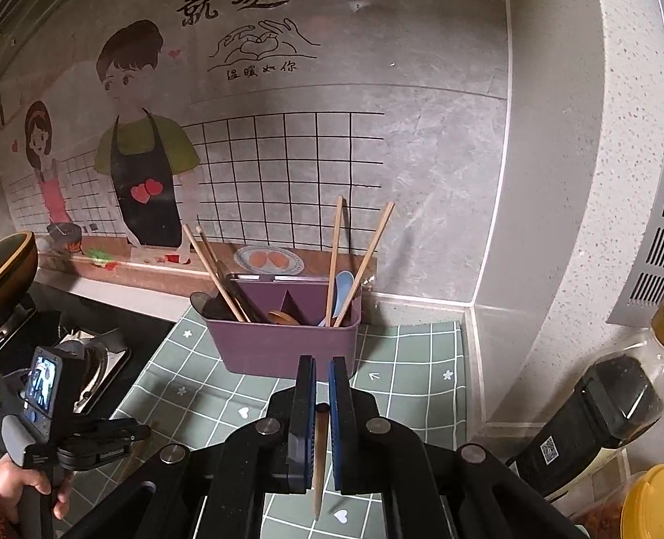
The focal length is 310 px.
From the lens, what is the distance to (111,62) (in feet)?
1.066

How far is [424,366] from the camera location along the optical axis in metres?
0.388

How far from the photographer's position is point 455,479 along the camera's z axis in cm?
6.0

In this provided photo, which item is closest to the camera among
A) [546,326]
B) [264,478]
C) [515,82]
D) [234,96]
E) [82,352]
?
[264,478]

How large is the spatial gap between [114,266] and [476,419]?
0.724 meters

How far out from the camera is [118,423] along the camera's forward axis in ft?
0.869

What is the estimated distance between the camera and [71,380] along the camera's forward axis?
0.599 ft

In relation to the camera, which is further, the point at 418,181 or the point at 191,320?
the point at 191,320

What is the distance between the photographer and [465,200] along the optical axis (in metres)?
0.348

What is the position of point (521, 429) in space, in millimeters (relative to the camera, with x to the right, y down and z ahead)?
(202, 165, 250)

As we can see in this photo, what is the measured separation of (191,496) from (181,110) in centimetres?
45.4

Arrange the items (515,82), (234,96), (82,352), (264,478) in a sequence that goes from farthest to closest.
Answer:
1. (82,352)
2. (234,96)
3. (515,82)
4. (264,478)

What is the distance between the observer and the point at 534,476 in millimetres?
176

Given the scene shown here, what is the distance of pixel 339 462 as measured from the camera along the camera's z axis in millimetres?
68

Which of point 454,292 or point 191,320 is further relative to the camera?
point 191,320

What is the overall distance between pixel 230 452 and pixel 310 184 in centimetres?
35.8

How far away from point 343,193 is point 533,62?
0.904 ft

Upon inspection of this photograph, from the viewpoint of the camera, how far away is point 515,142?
0.272 m

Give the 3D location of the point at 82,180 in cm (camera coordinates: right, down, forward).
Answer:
(-51.9, -19.6, 47.2)

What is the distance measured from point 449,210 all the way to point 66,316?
0.684 m

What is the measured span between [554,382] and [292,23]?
0.463m

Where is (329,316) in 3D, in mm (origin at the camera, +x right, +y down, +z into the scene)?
(-3, 59, 381)

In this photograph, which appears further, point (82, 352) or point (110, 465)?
point (82, 352)
